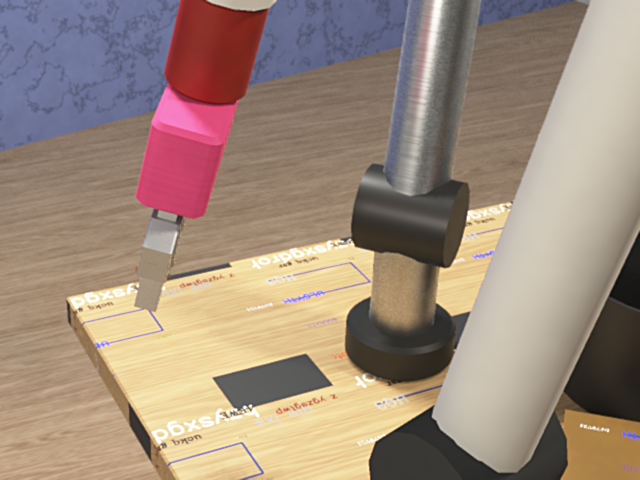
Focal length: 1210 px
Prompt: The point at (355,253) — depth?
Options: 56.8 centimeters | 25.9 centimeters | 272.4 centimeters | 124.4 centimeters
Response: 124.4 centimeters

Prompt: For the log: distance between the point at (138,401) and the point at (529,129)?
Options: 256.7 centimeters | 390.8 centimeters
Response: 256.7 centimeters

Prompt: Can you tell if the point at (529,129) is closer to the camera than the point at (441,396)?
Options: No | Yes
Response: No

